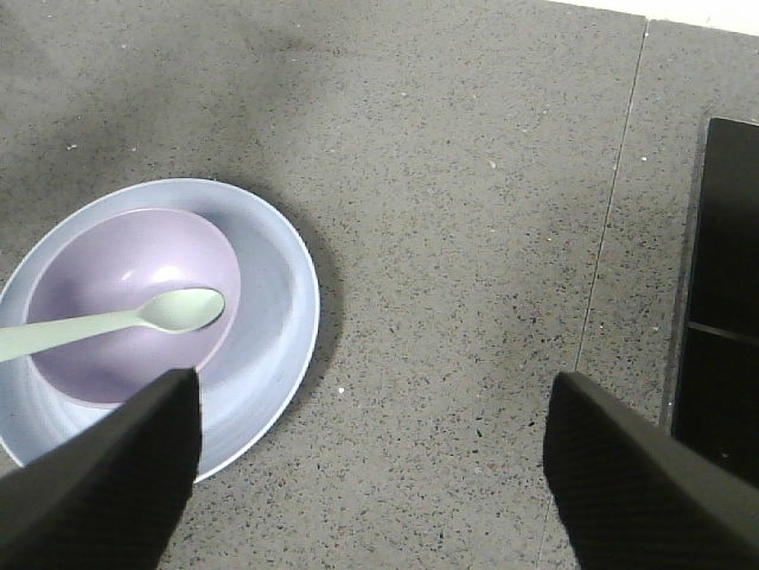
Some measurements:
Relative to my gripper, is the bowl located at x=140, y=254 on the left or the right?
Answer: For the bowl located at x=140, y=254, it's left.
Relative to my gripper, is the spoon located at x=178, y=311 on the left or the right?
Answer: For the spoon located at x=178, y=311, it's left.
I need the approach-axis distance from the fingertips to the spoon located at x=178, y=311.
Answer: About 26.8 cm, forward only.
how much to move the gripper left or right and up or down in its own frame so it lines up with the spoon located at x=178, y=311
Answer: Move 13.6 cm left and 10.4 cm down.
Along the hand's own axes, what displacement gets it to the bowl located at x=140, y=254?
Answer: Go 17.0 cm left, 7.4 cm down and 30.1 cm forward.
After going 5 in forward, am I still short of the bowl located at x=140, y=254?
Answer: Yep.
